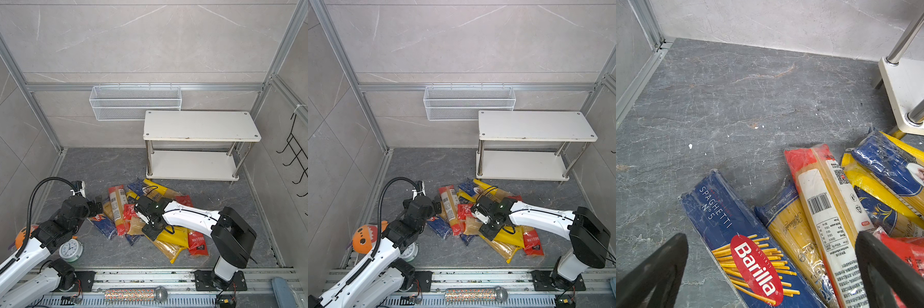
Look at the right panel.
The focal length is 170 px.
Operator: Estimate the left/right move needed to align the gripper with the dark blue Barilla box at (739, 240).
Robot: About 1.5 inches left.
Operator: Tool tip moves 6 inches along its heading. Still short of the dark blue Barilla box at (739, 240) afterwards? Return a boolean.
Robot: False
